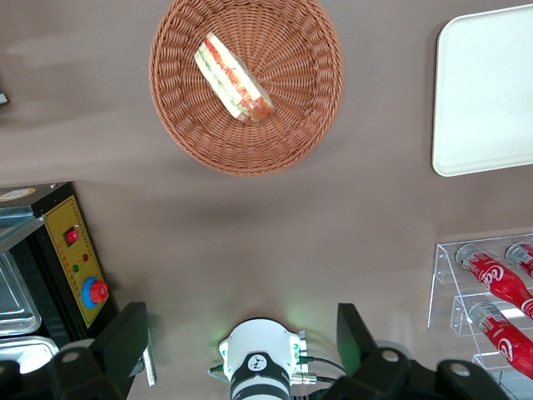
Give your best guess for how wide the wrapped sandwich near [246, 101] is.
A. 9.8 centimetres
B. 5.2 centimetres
B

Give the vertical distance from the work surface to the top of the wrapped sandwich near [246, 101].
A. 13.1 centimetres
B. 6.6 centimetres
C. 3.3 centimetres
A

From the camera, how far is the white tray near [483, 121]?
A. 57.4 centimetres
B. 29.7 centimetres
A

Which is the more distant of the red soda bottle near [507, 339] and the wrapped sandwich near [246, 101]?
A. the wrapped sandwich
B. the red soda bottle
B

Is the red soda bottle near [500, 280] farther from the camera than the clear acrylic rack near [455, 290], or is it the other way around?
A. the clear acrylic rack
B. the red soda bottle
A

